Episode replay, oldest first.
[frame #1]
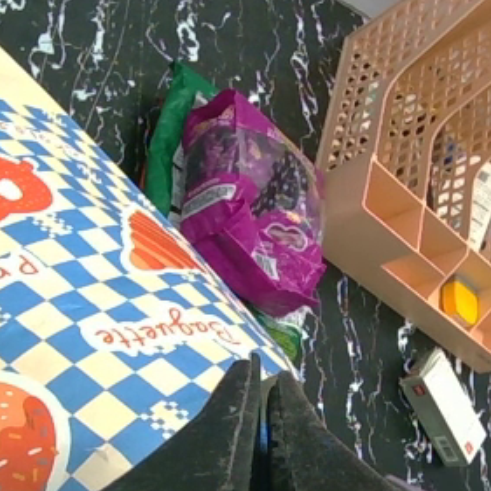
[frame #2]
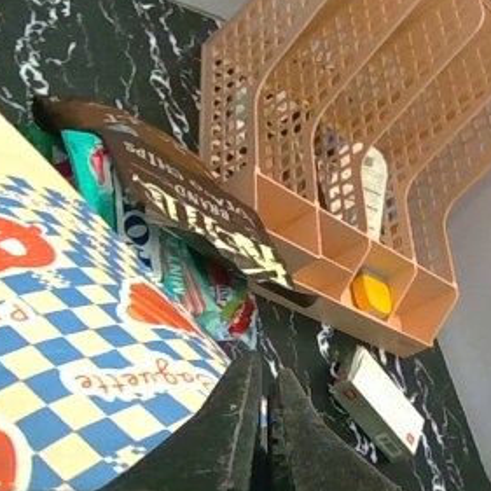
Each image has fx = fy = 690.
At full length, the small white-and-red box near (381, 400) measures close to 13.3 centimetres.
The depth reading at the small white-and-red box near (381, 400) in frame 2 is 72.0 centimetres.
